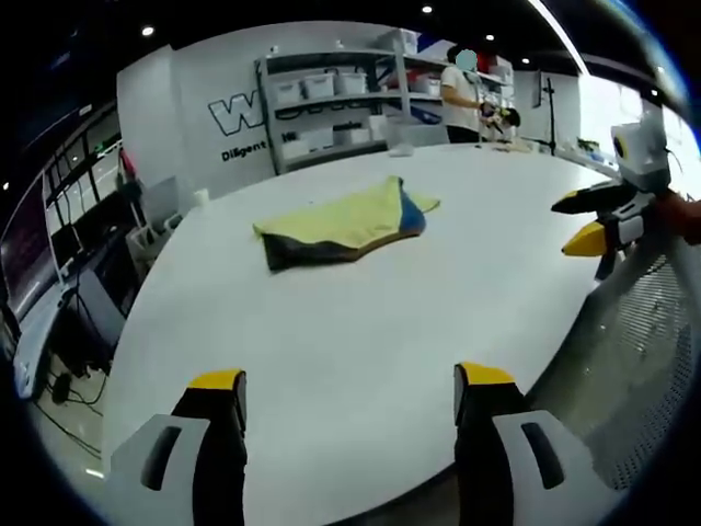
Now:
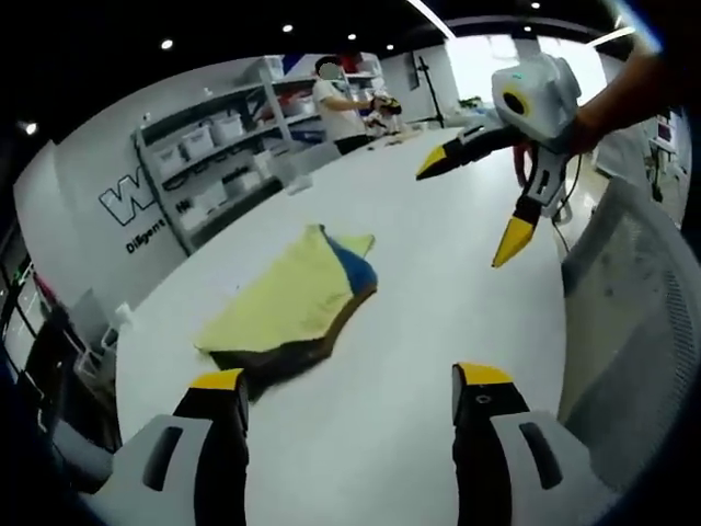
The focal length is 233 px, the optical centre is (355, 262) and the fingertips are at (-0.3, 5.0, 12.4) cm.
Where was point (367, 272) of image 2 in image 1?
[419, 221]
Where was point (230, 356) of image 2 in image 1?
[277, 239]
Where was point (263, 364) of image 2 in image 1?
[299, 248]
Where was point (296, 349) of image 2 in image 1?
[332, 247]
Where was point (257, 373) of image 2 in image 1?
[292, 253]
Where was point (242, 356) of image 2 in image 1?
[286, 241]
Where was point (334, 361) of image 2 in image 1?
[359, 267]
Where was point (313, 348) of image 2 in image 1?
[345, 252]
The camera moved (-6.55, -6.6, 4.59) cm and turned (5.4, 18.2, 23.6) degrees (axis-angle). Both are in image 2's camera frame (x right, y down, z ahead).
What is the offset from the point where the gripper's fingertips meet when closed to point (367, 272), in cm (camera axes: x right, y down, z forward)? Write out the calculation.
In image 1: (419, 221)
Lens distortion: small
Without the rotation = (419, 221) rotated by (-5.4, -18.2, -23.6) degrees = (329, 237)
Disparity in x = 329 − 367 = -38 px
Pixels from centre = 329 − 355 = -26 px
Depth = (focal length × move right − pixels from centre × move ahead) ÷ disparity = (233 × (-6.55) − (-26) × 4.59) ÷ (-38) = (-1526.15 − (-119.34)) ÷ (-38) = -1406.81 ÷ (-38) = 37.0 cm
Right of the camera = (x − centre x) × depth ÷ focal length = (367 − 355) × 37.0 ÷ 233 = 1.9 cm
Down from the camera = (y − centre y) × depth ÷ focal length = (272 − 262) × 37.0 ÷ 233 = 1.6 cm
From the fingertips = (right, down, depth) − fingertips = (1.9, 1.6, 37.0) − (-0.3, 5.0, 12.4) = (2.2, -3.4, 24.6) cm
Between the fingers? no
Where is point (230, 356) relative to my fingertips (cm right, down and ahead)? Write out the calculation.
In image 1: (277, 239)
Lens distortion: too large to triangulate
Estimated depth ≈ 29.3 cm
Right of the camera ≈ -18.7 cm
Down from the camera ≈ 14.2 cm
From the fingertips = (right, down, depth) − fingertips = (-18.7, 14.2, 29.3) − (-0.3, 5.0, 12.4) = (-18.4, 9.2, 16.9) cm
Between the fingers? no
